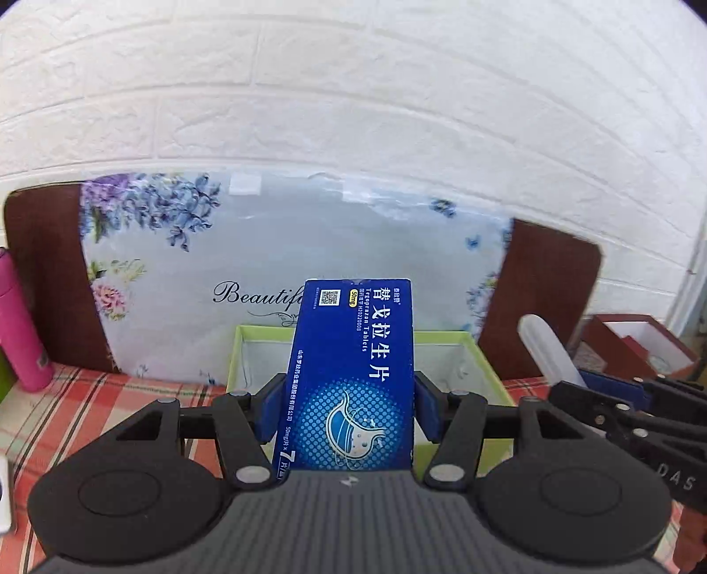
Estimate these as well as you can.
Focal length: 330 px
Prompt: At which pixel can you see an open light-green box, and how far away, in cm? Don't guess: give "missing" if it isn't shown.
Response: column 477, row 356, 37 cm

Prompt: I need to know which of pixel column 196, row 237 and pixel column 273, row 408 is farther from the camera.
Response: Pixel column 196, row 237.

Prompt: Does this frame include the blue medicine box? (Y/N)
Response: Y.

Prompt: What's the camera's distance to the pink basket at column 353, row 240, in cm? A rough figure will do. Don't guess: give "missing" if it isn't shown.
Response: missing

